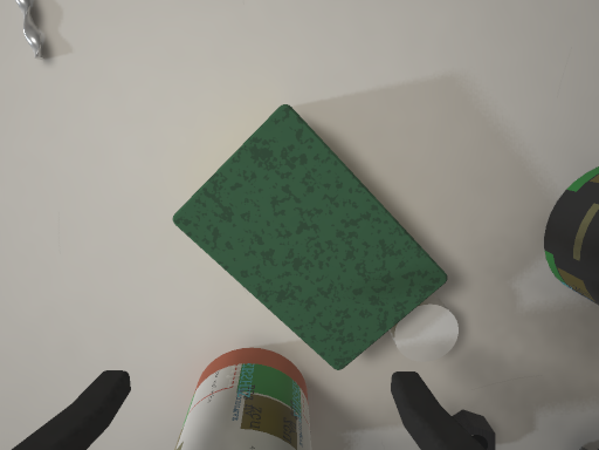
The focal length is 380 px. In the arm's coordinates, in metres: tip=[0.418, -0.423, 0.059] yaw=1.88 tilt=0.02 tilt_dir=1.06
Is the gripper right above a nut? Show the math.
Nut: pixel (477, 427)
Spot straight below the gripper: (271, 289)
Error right in the picture ≈ 0.121 m
Error up in the picture ≈ -0.079 m
Picture right, in the arm's axes = (cos(yaw), sin(yaw)) = (cos(1.88), sin(1.88)) = (-0.304, 0.953)
Picture up, in the arm's axes = (-sin(yaw), cos(yaw)) = (-0.953, -0.304)
Move = error right × picture right + error up × picture up = 0.121 × (-0.304, 0.953) + (-0.079) × (-0.953, -0.304) = (0.039, 0.139) m
New position = tip + move = (0.418, -0.423) + (0.039, 0.139) = (0.457, -0.284) m
Length of the move = √(0.039² + 0.139²) = 0.144 m
Lined up (within 0.02 m)? 0.144 ≥ 0.02, so no
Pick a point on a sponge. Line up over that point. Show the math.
Sponge: pixel (309, 240)
Spot straight below the gripper: (271, 289)
Error right in the picture ≈ 0.018 m
Error up in the picture ≈ 0.039 m
Picture right, in the arm's axes = (cos(yaw), sin(yaw)) = (cos(1.88), sin(1.88)) = (-0.304, 0.953)
Picture up, in the arm's axes = (-sin(yaw), cos(yaw)) = (-0.953, -0.304)
Move = error right × picture right + error up × picture up = 0.018 × (-0.304, 0.953) + 0.039 × (-0.953, -0.304) = (-0.043, 0.005) m
New position = tip + move = (0.418, -0.423) + (-0.043, 0.005) = (0.375, -0.418) m
Length of the move = √((-0.043)² + 0.005²) = 0.043 m
Lined up before the move (within 0.02 m)? 0.043 ≥ 0.02, so no
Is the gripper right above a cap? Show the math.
Cap: pixel (426, 332)
Spot straight below the gripper: (271, 289)
Error right in the picture ≈ 0.081 m
Error up in the picture ≈ -0.014 m
Picture right, in the arm's axes = (cos(yaw), sin(yaw)) = (cos(1.88), sin(1.88)) = (-0.304, 0.953)
Picture up, in the arm's axes = (-sin(yaw), cos(yaw)) = (-0.953, -0.304)
Move = error right × picture right + error up × picture up = 0.081 × (-0.304, 0.953) + (-0.014) × (-0.953, -0.304) = (-0.011, 0.081) m
New position = tip + move = (0.418, -0.423) + (-0.011, 0.081) = (0.407, -0.342) m
Length of the move = √((-0.011)² + 0.081²) = 0.082 m
Lined up (within 0.02 m)? 0.082 ≥ 0.02, so no
